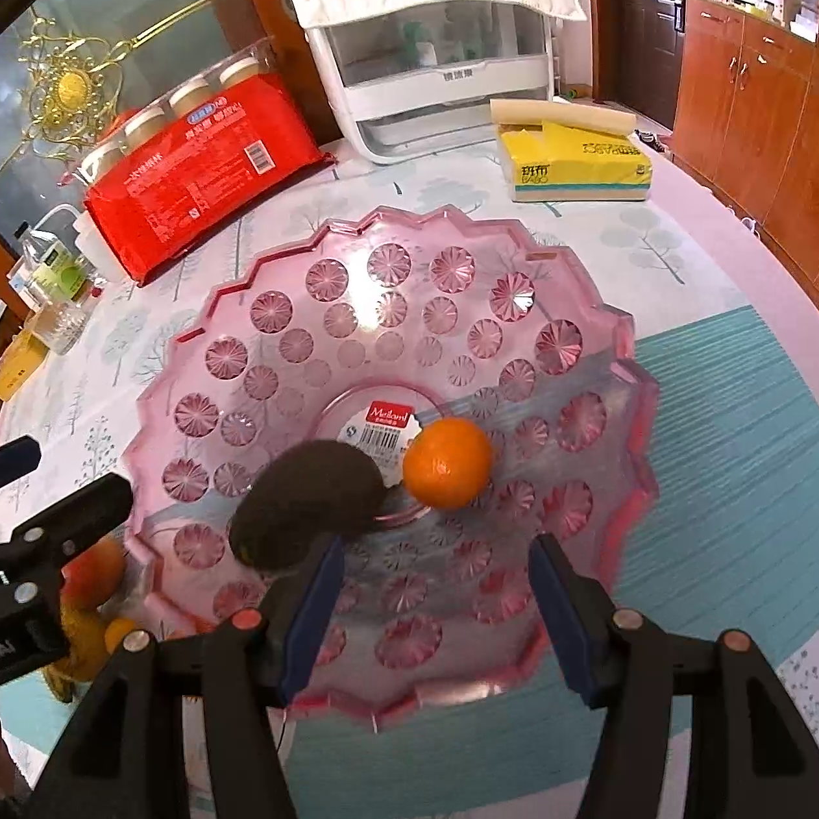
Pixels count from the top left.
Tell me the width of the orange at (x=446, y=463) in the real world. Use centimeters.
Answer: about 3.9 cm
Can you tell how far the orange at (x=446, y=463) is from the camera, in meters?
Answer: about 0.177 m
